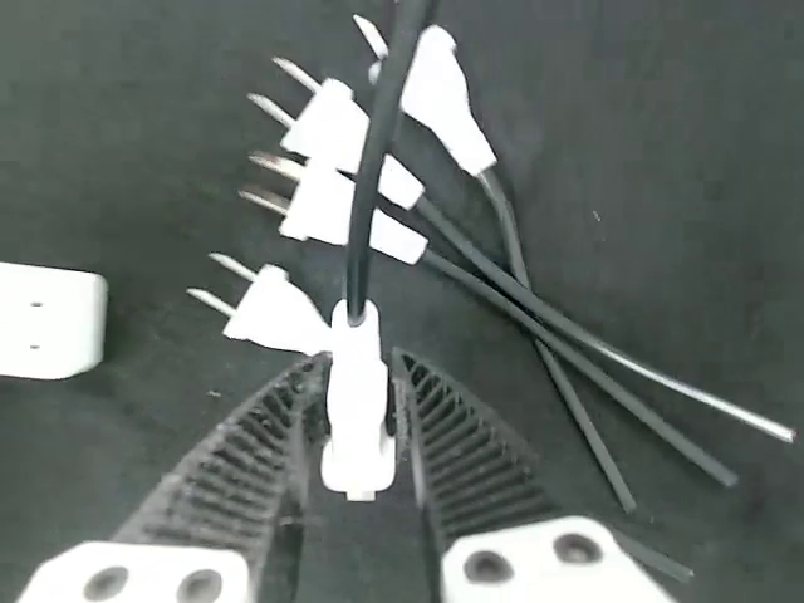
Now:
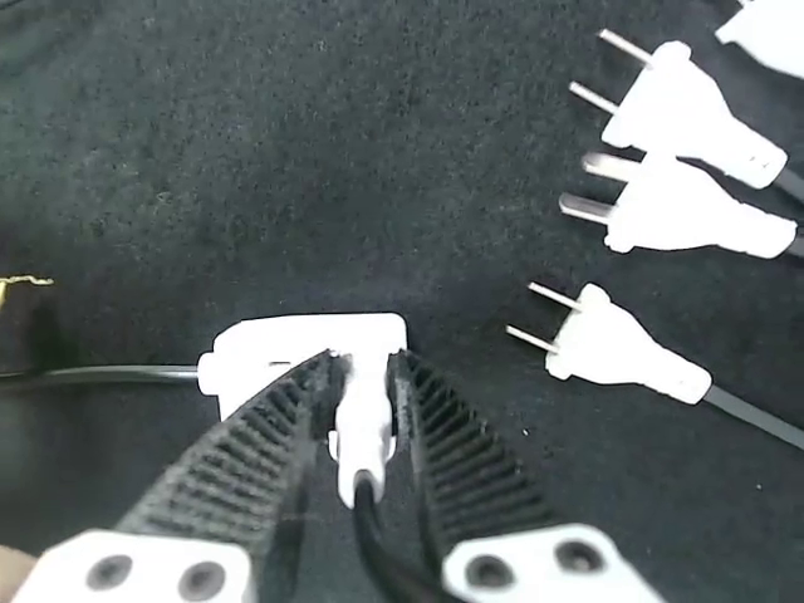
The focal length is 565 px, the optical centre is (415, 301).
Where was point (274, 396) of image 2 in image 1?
on the gripper
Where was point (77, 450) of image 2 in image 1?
out of view
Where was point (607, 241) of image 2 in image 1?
[281, 228]
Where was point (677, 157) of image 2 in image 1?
[337, 170]
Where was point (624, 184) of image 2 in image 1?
[296, 182]
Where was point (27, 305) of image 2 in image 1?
out of view
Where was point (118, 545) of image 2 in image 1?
on the gripper
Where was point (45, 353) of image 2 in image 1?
out of view
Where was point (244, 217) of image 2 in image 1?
out of view
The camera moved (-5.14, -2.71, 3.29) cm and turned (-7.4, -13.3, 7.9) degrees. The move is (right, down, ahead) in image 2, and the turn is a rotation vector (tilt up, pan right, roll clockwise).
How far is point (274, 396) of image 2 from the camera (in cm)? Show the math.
Match in image 1: it moves with the camera, so can't triangulate
Depth by eye ≈ 11.4 cm
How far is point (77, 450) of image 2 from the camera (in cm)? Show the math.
Match in image 1: out of view, so can't triangulate
Depth by eye ≈ 16.6 cm
